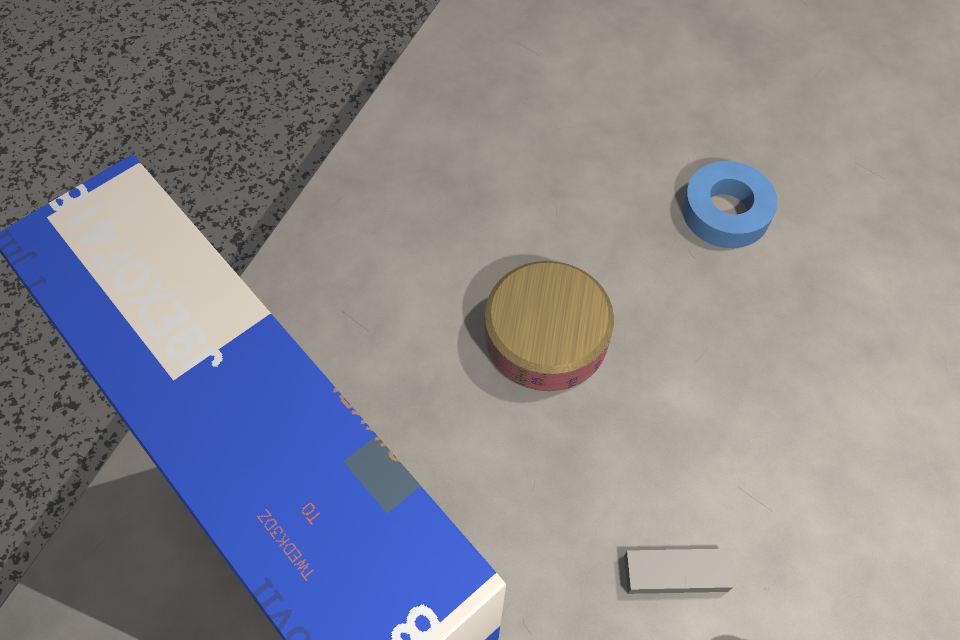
Check whether the distance from the camera to point (x=177, y=224) is below 0.4 metres. Answer yes or no.
Yes.
For the can seen at (x=548, y=325) and point (x=325, y=426), which is farther from the camera?
can seen at (x=548, y=325)
What is the depth value of the block seen at (x=678, y=571) (metres)? Just the number.
0.527
How far is point (x=278, y=97) from where the picture was taken (metres)? Just the number.
1.726
Which is closest to the camera between point (x=343, y=416) and point (x=309, y=334)?
point (x=343, y=416)
How far into the scene is point (x=73, y=304), counting from the camera (metres)? Just the number.
0.303
Q: distance between the can seen at (x=548, y=325) and point (x=177, y=224) (metres)? Just the number.
0.305
